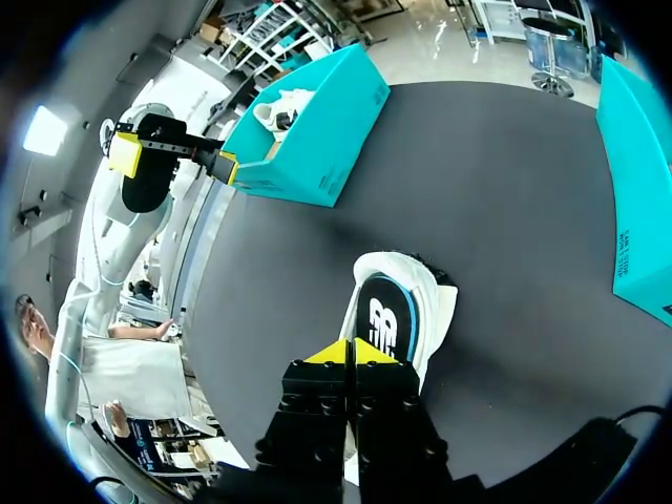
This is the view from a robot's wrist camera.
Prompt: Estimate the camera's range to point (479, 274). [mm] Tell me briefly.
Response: It's roughly 216 millimeters from the lens.

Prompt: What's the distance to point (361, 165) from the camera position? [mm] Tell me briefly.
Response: About 352 millimeters from the camera.

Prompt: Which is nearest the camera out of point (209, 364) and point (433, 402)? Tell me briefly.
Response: It looks like point (433, 402) is nearer.

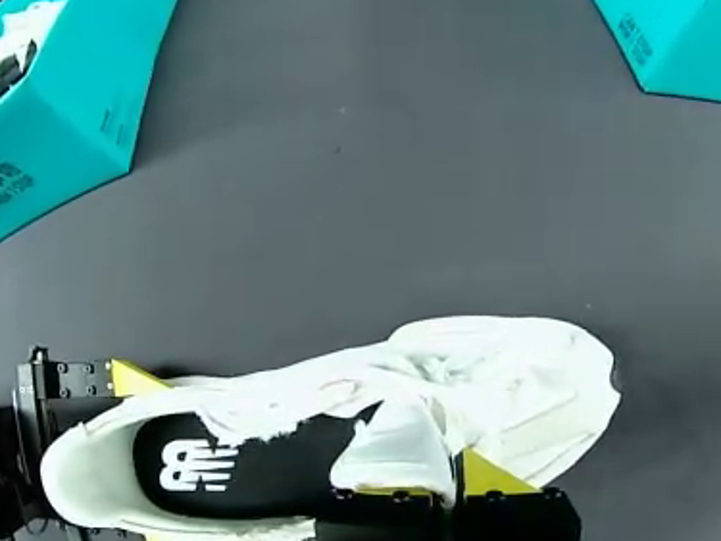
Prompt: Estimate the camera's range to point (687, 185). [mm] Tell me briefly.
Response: It's roughly 227 millimeters from the lens.

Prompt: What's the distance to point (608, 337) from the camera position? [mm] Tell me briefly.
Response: About 213 millimeters from the camera.

